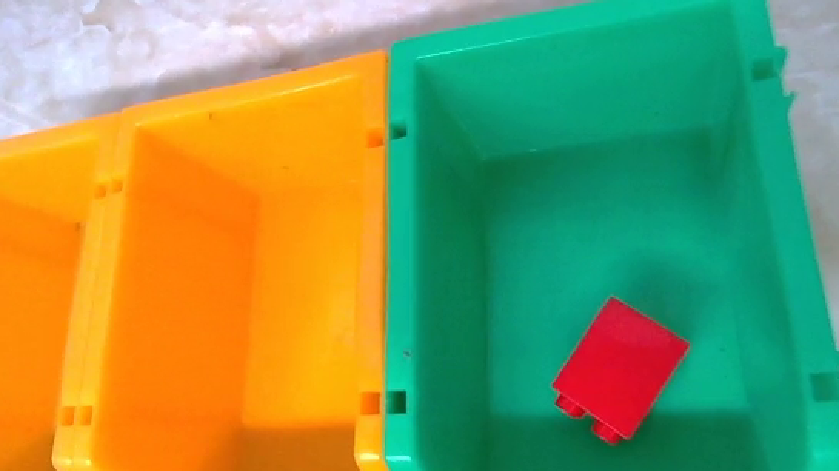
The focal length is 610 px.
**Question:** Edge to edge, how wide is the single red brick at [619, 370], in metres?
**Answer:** ~0.032 metres

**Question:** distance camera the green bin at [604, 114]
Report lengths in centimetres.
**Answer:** ~23.9 centimetres

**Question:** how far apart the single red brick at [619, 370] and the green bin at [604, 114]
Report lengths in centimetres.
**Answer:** ~10.2 centimetres

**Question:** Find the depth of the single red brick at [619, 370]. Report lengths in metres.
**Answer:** ~0.206 metres

